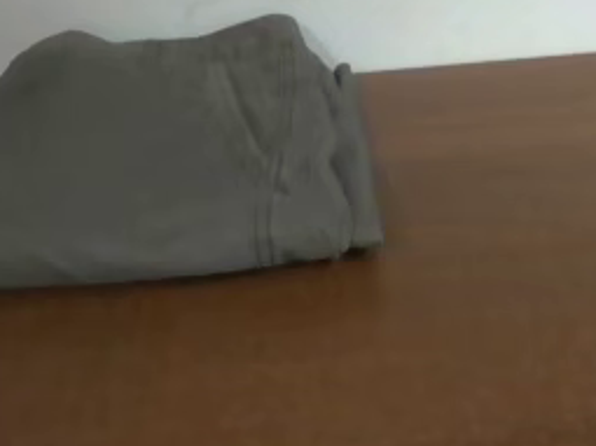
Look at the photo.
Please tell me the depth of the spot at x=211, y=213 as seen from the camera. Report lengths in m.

~0.414 metres

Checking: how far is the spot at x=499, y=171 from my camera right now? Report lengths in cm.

~47.7 centimetres

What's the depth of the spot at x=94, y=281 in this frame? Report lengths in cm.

~40.9 centimetres

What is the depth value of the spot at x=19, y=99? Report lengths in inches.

~19.8 inches

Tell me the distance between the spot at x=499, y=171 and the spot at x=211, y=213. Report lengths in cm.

~18.7 centimetres

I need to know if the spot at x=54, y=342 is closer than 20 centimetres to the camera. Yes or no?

no

